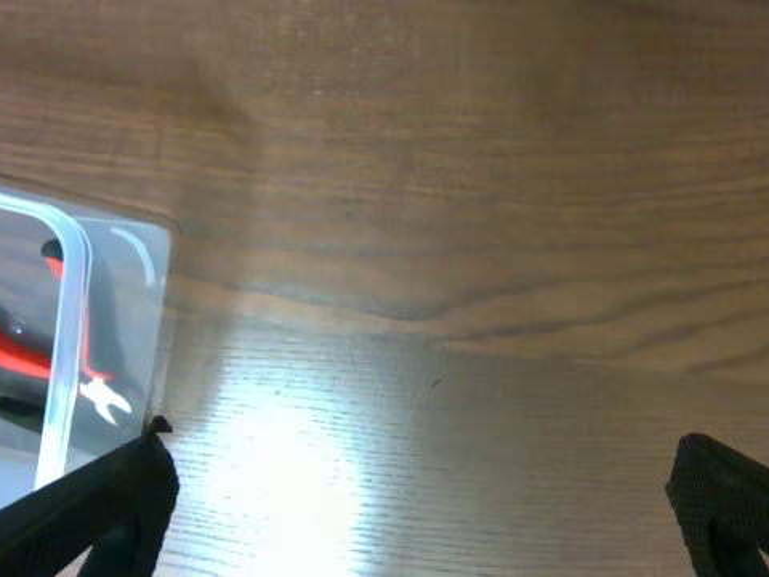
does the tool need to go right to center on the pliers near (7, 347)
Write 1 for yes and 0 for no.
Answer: 0
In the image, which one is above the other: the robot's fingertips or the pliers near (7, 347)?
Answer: the pliers near (7, 347)
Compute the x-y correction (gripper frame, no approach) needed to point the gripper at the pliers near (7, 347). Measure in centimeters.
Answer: left 24.1 centimeters, down 8.6 centimeters
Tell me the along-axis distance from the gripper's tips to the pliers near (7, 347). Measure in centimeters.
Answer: 18.5 centimeters
